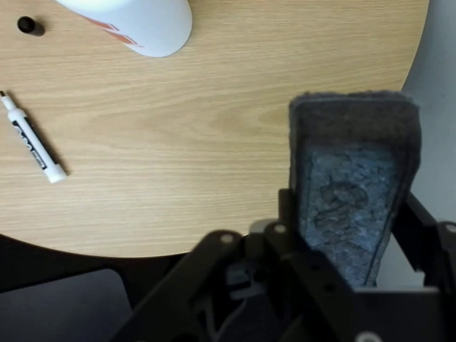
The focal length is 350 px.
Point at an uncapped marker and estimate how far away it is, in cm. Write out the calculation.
Location: (32, 139)
Opposite edges: (1, 91), (60, 181)
Span in the image = sqrt((60 - 1)^2 + (181 - 91)^2) = 108 px
Real span: about 12.3 cm
Distance = focal length * real span / span in the image = 350 * 12.3 / 108 = 39.9 cm
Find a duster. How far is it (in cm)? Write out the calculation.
Location: (352, 189)
Opposite edges: (292, 190), (409, 189)
Span in the image = sqrt((409 - 292)^2 + (190 - 189)^2) = 117 px
Real span: about 4.4 cm
Distance = focal length * real span / span in the image = 350 * 4.4 / 117 = 13.2 cm
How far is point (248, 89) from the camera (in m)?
0.45
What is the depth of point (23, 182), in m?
0.43
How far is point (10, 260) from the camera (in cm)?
45.1
